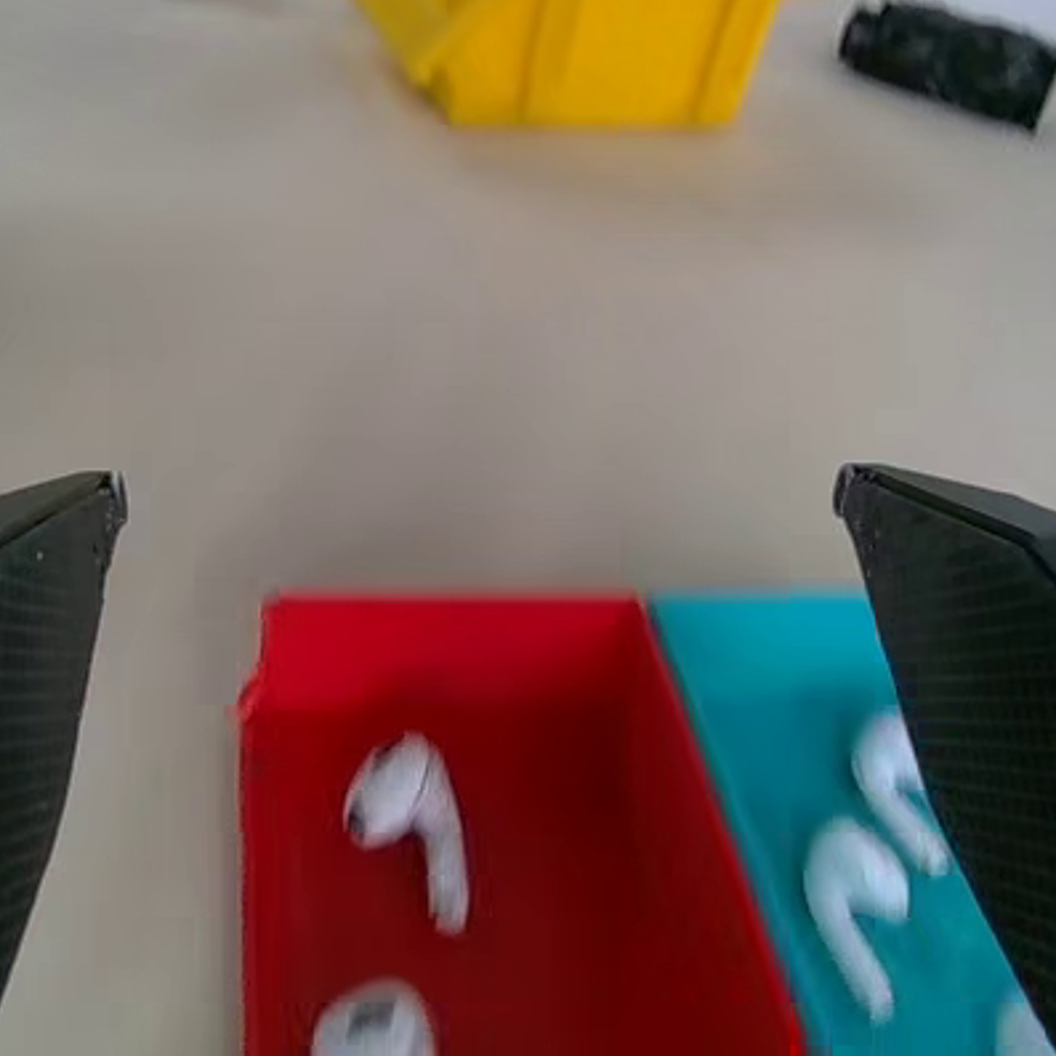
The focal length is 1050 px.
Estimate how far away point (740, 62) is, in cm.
46.5
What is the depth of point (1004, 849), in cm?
7.5
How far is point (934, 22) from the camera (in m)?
0.58
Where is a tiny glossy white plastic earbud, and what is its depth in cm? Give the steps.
Location: (376, 1033)
Edges: (315, 1034), (432, 1034)
Apparent size = 432 - 315 = 117 px
True size ≈ 1.8 cm
Depth = focal length · true size / apparent size = 1050 · 1.8 / 117 = 16.2 cm
